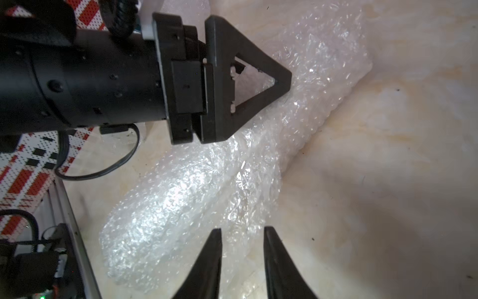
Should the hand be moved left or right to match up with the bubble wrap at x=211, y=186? left
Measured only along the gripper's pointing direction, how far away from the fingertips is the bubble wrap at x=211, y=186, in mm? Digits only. 54
